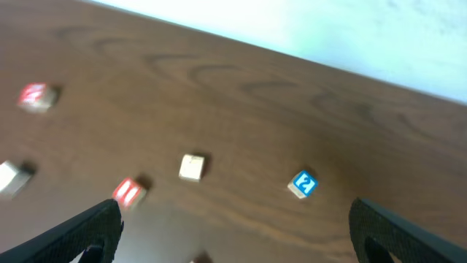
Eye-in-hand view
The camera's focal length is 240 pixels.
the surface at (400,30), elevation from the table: 10.2 cm.
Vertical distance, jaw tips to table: 28.6 cm.
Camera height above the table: 38.6 cm.
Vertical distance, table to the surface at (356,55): 2.7 cm.
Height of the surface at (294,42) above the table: 1.5 cm.
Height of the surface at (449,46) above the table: 9.6 cm.
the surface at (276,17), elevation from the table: 6.1 cm.
